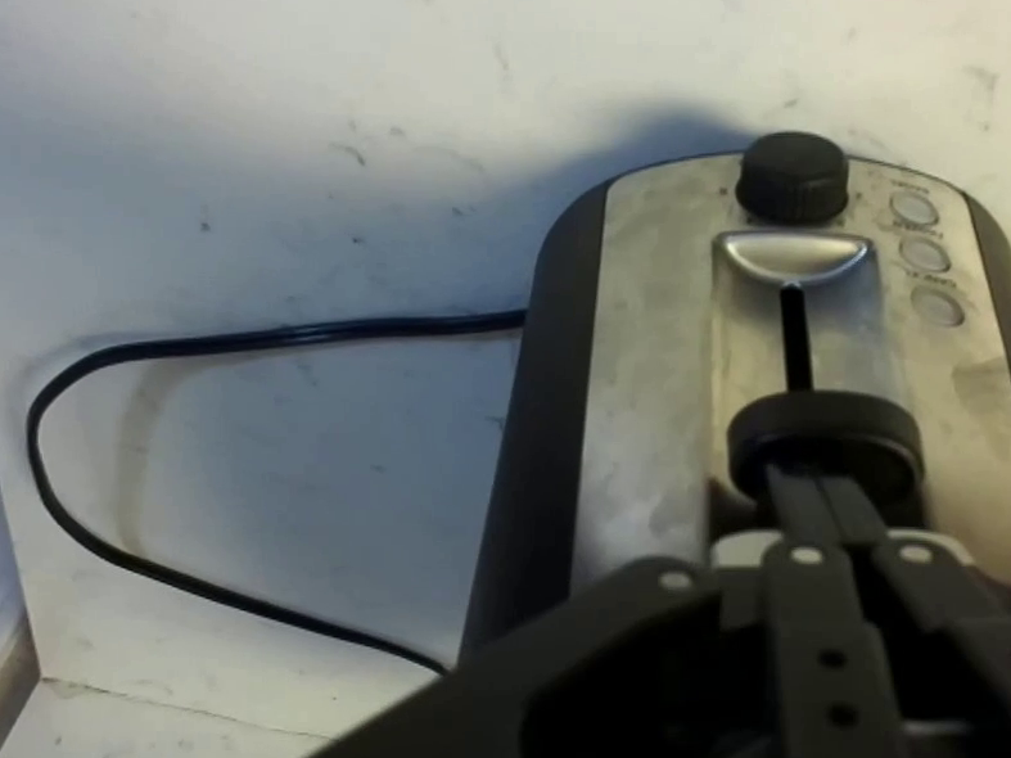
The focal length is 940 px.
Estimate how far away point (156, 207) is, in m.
0.311
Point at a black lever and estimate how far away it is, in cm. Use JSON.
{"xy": [825, 422], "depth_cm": 17.2}
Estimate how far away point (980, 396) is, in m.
0.205
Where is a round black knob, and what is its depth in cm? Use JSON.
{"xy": [795, 176], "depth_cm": 23.5}
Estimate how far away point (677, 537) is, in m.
0.176
